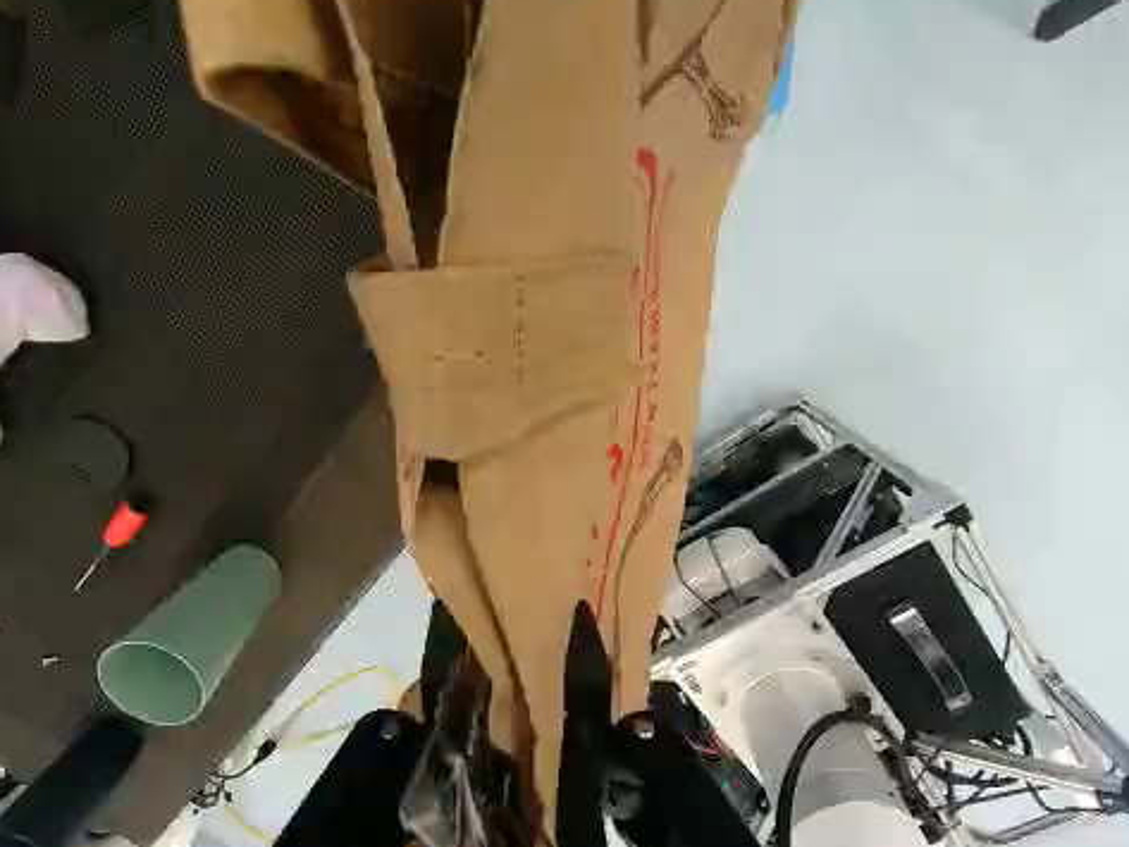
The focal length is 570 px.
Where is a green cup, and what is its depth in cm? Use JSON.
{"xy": [161, 676], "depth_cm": 50.5}
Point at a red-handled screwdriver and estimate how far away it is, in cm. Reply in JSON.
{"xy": [127, 521], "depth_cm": 57.8}
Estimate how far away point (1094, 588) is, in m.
1.165
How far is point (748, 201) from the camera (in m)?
0.985
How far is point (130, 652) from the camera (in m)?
0.483
